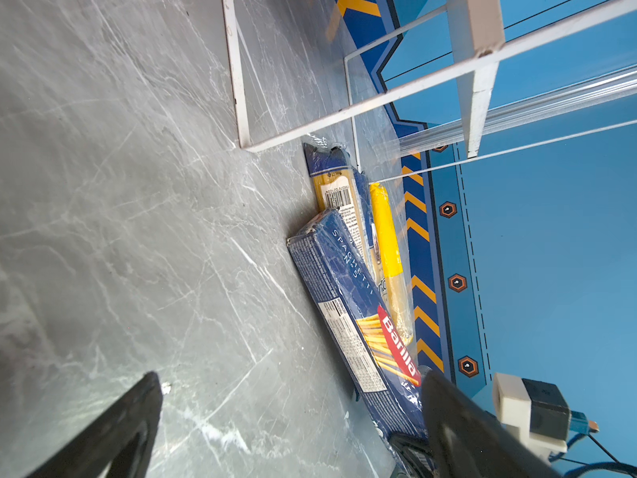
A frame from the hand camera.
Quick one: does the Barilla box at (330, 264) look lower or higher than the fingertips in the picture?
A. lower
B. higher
B
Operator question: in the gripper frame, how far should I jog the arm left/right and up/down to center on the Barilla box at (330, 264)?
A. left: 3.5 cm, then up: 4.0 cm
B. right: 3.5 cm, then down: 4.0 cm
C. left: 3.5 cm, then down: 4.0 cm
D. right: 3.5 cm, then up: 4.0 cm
B
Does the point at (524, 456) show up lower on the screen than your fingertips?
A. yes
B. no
A
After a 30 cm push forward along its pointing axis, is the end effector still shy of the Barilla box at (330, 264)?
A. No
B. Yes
A
